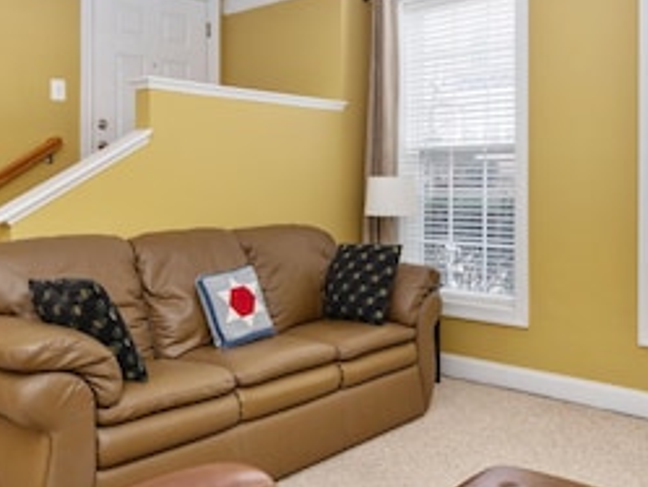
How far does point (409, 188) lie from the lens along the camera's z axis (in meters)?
4.41

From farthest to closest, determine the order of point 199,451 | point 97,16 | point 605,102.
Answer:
1. point 97,16
2. point 605,102
3. point 199,451

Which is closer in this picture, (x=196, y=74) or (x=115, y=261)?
(x=115, y=261)

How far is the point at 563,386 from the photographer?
412 cm

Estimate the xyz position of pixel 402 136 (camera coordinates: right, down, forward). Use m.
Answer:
(0.54, -0.74, 4.82)

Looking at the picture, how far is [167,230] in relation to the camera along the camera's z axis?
12.9ft

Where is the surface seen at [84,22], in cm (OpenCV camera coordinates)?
(-158, -149, 474)

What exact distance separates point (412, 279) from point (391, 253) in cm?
19

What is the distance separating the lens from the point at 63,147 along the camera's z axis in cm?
471

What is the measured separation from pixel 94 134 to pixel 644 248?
11.4 ft

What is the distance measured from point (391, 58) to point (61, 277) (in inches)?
102

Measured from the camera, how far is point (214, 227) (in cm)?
409

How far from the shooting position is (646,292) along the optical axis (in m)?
3.74

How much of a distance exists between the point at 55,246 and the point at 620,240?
2.82m

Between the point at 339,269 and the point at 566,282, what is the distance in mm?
1283

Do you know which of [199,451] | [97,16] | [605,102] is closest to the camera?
[199,451]

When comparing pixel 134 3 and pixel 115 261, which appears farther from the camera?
pixel 134 3

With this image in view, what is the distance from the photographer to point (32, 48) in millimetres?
4498

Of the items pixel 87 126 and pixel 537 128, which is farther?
pixel 87 126

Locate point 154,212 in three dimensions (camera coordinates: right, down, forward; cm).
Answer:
(-90, -19, 394)

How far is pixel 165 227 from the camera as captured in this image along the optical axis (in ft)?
13.1

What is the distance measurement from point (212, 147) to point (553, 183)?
1975 millimetres

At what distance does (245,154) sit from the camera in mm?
4367
